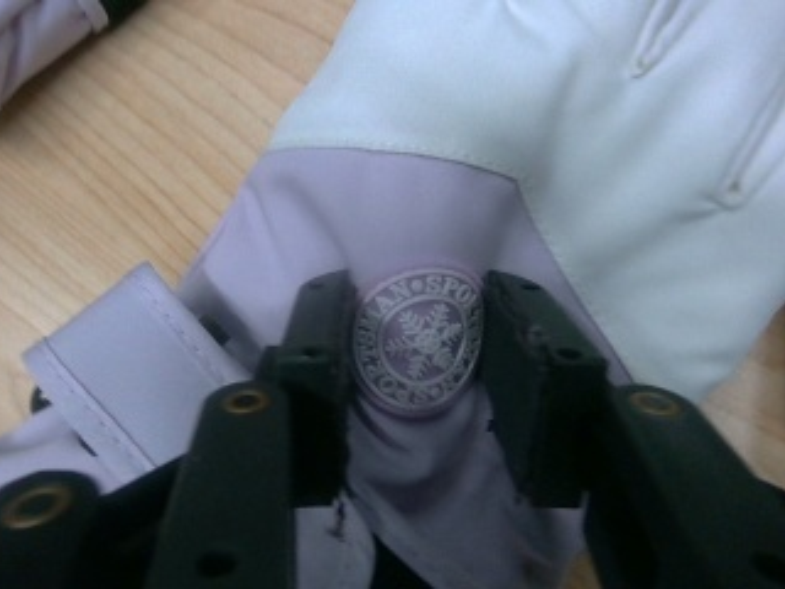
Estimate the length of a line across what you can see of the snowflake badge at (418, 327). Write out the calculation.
Real size ~ 2.6 cm
Endpoints: (418, 271), (418, 413)
Size in pixels = 413 - 271 = 142 px
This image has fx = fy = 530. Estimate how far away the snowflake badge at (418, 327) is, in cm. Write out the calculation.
Distance = focal length * real size / size in pixels = 530 * 2.6 / 142 = 9.7 cm
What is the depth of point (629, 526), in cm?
6.0
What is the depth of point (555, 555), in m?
0.091
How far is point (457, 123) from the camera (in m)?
0.094
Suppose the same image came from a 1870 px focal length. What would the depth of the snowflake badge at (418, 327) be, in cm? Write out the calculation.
Distance = focal length * real size / size in pixels = 1870 * 2.6 / 142 = 34.2 cm
